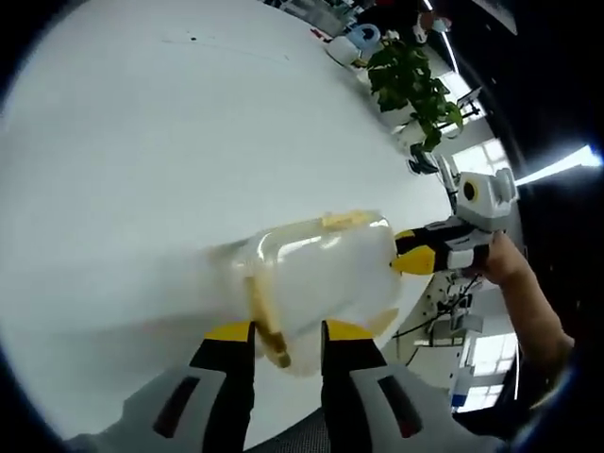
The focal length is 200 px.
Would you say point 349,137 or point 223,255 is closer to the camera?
point 223,255

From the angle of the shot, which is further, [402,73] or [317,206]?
[402,73]

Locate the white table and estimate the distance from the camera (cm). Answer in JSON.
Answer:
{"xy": [170, 142], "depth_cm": 15.4}

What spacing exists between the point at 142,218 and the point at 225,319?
0.365 ft

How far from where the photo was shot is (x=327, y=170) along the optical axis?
0.288 meters

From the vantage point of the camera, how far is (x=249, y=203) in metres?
0.196

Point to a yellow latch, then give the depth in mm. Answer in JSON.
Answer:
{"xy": [266, 321], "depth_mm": 104}

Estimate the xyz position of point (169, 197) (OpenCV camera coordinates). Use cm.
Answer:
(-11.1, -2.6, 14.7)

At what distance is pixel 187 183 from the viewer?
6.29 inches

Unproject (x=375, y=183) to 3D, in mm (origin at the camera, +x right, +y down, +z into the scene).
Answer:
(160, -91, 380)

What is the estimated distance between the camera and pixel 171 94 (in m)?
0.158

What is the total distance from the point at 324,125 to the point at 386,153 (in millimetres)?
254

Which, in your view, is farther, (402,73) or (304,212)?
(402,73)

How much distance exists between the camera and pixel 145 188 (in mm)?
134

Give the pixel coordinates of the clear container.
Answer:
[317,274]

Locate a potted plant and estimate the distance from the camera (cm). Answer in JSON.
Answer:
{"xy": [408, 77], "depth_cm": 37.4}

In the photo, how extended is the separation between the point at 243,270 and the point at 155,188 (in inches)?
4.36

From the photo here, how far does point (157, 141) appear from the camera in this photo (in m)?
0.145

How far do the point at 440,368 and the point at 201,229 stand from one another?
2.807 meters

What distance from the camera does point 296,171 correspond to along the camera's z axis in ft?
0.813

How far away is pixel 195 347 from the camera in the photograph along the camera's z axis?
0.425 feet
